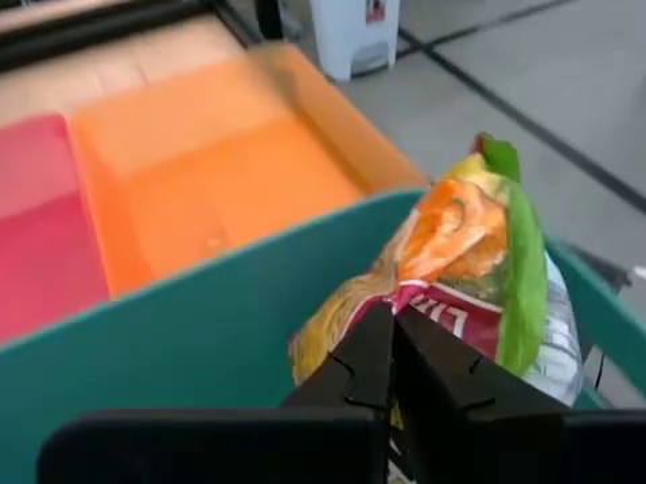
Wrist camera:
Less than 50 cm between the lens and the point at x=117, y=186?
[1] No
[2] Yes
[2] Yes

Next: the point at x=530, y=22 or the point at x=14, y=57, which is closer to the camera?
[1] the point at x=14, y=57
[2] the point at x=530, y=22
[1] the point at x=14, y=57

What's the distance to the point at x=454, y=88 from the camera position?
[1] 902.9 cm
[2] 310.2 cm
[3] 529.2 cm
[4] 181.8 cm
[4] 181.8 cm

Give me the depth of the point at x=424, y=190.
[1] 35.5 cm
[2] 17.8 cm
[2] 17.8 cm

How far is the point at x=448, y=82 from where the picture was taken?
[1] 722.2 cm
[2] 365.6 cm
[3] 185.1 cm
[3] 185.1 cm

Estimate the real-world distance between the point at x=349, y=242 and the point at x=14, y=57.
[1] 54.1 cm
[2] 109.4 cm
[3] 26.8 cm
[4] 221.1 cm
[1] 54.1 cm

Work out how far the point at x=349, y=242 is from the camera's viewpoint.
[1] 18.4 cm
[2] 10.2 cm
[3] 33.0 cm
[1] 18.4 cm

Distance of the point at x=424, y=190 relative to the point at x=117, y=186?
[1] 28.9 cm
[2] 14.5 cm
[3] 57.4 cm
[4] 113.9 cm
[1] 28.9 cm

